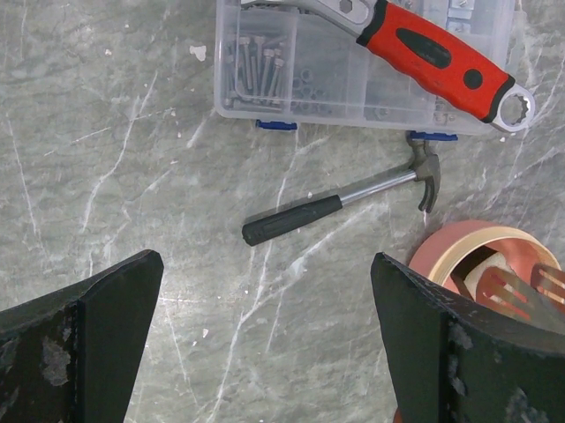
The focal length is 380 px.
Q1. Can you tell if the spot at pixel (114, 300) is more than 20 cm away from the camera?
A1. no

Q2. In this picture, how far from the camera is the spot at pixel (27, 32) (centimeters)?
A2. roughly 26.0 cm

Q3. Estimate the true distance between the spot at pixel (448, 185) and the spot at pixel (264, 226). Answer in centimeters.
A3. roughly 16.1 cm

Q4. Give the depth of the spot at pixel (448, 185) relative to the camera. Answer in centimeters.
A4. roughly 32.5 cm

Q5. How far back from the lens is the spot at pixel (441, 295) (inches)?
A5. roughly 3.9 in

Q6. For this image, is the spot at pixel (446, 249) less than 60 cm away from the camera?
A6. yes

